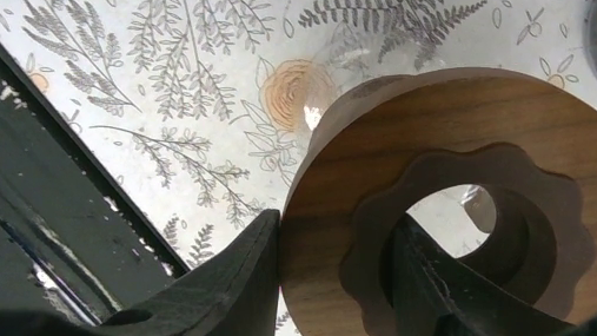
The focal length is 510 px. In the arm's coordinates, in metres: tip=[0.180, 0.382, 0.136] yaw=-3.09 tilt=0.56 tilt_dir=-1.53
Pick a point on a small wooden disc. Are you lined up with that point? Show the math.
Small wooden disc: at (468, 109)
Where the gripper would land: (336, 218)
Gap right in the image: about 0.032 m
Gap up in the image: about 0.036 m
Image right, in the arm's axes = (cos(yaw), sin(yaw)) = (cos(-3.09), sin(-3.09)) = (-0.999, -0.052)
Image up, in the arm's axes = (-sin(yaw), cos(yaw)) = (0.052, -0.999)
Move = gap right * image right + gap up * image up = 0.032 * (-0.999, -0.052) + 0.036 * (0.052, -0.999) = (-0.030, -0.038) m
Target = tip + move = (0.180, 0.382) + (-0.030, -0.038) = (0.150, 0.344) m
Length of the move = sqrt((-0.030)^2 + (-0.038)^2) = 0.048 m
Lined up (within 0.02 m)? 0.048 >= 0.02, so no
